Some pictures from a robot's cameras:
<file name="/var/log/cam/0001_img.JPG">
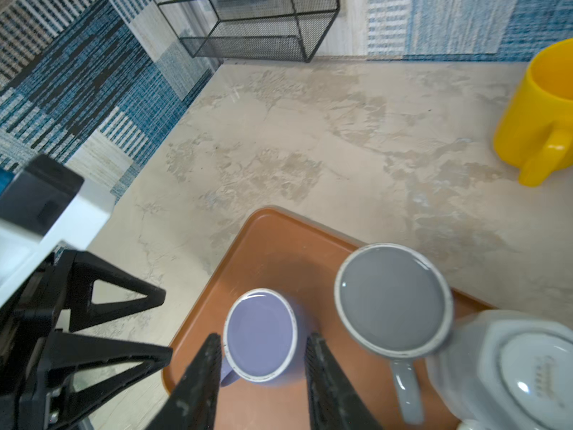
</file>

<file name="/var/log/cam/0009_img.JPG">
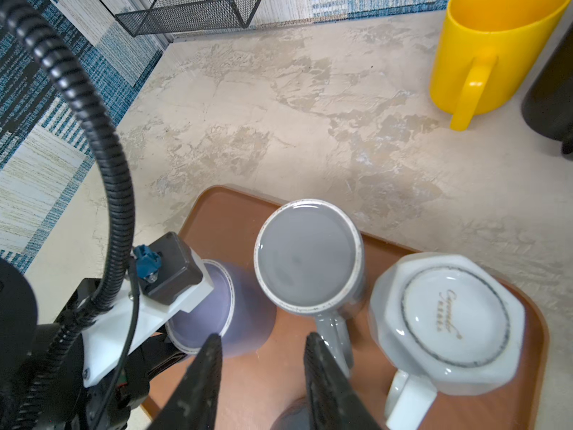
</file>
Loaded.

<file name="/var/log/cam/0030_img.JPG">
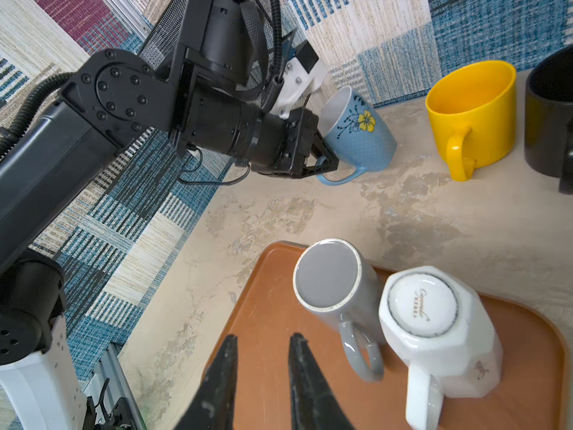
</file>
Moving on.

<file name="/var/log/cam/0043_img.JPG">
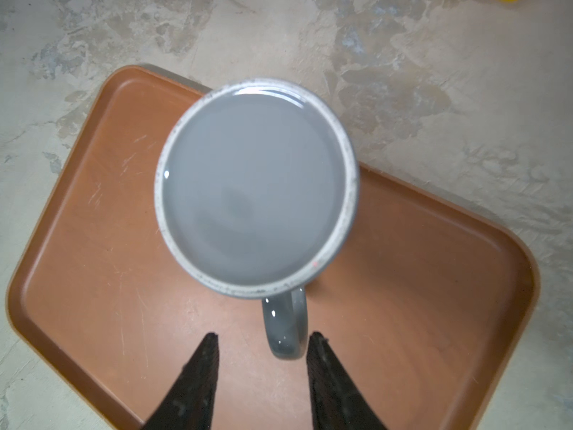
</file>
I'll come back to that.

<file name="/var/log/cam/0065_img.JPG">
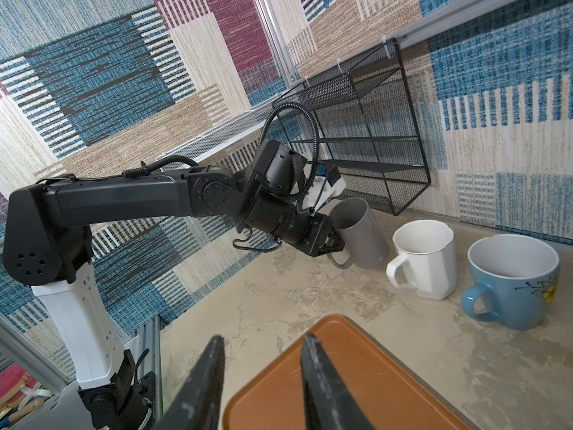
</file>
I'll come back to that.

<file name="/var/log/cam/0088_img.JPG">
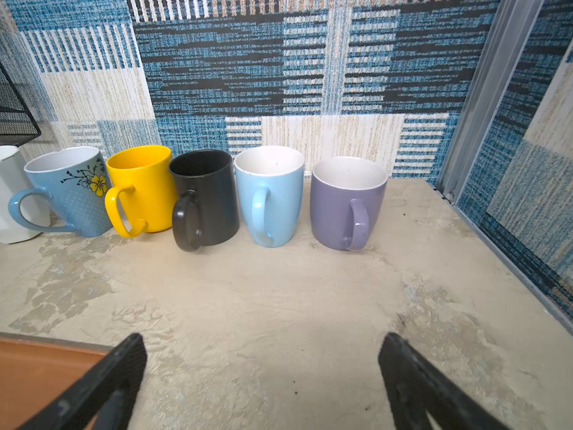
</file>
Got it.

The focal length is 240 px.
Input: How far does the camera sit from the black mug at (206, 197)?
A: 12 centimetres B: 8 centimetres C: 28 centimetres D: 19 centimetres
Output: C
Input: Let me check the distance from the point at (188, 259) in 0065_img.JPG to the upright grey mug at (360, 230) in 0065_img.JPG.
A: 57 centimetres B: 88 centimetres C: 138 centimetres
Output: A
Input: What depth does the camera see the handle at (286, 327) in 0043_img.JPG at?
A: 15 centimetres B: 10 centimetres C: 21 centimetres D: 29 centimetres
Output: B
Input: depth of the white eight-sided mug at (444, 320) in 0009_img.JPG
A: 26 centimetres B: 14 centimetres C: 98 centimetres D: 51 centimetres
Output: B
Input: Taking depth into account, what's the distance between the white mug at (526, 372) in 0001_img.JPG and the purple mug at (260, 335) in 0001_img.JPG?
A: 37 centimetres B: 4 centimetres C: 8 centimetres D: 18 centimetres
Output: D
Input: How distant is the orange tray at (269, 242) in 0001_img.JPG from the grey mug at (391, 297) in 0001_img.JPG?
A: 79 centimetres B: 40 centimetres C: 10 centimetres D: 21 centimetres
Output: D
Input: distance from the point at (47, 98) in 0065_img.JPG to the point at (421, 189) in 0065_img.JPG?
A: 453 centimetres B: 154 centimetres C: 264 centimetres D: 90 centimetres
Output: D
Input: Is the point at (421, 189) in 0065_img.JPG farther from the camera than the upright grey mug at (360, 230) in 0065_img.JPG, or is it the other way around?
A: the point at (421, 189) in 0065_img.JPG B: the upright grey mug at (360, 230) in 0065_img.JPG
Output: A
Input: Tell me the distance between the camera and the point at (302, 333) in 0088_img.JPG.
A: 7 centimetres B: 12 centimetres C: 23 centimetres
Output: C
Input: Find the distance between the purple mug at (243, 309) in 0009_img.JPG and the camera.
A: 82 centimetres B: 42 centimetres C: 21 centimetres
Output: C
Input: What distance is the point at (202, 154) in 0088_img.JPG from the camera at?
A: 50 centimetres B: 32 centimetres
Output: B
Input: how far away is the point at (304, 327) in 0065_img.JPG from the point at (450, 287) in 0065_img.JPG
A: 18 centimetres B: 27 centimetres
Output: B
